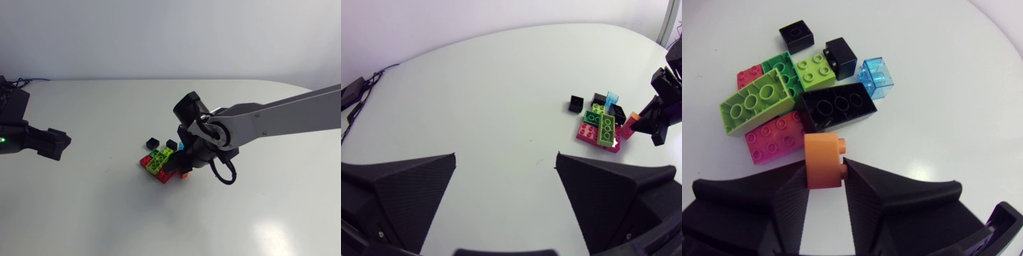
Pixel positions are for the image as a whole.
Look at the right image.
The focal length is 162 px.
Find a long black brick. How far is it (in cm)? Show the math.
Pixel: (836, 107)
Endpoints: (835, 85), (843, 123)
Size in pixels = sqrt((843 - 835)^2 + (123 - 85)^2) = 39 px
Real size: about 3.2 cm
Depth = focal length * real size / size in pixels = 162 * 3.2 / 39 = 13.3 cm
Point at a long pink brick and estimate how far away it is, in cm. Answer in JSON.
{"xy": [776, 136], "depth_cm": 13.5}
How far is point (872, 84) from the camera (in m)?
0.140
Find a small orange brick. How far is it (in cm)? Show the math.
Pixel: (824, 160)
Endpoints: (824, 132), (827, 188)
Size in pixels = sqrt((827 - 824)^2 + (188 - 132)^2) = 56 px
Real size: about 3.8 cm
Depth = focal length * real size / size in pixels = 162 * 3.8 / 56 = 11.0 cm
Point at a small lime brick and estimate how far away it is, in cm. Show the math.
Pixel: (814, 69)
Endpoints: (799, 79), (829, 67)
Size in pixels = sqrt((829 - 799)^2 + (79 - 67)^2) = 32 px
Real size: about 3.1 cm
Depth = focal length * real size / size in pixels = 162 * 3.1 / 32 = 15.7 cm
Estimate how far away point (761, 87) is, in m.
0.129
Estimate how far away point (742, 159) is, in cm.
14.9
